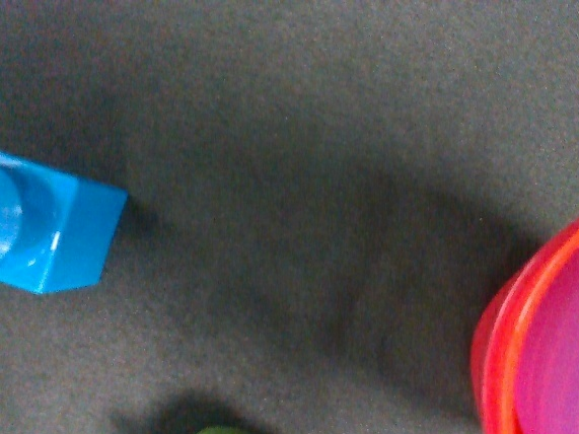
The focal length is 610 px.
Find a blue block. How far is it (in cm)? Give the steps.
Position in the image: (59, 217)
Edges: (27, 290), (64, 173)
Apparent size = √((64 - 27)² + (290 - 173)²) = 123 px
Physical size ≈ 3.1 cm
Distance from the camera = focal length · physical size / apparent size = 610 · 3.1 / 123 = 15.4 cm
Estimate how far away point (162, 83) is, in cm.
19.4
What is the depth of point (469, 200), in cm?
19.1
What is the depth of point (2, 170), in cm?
14.4
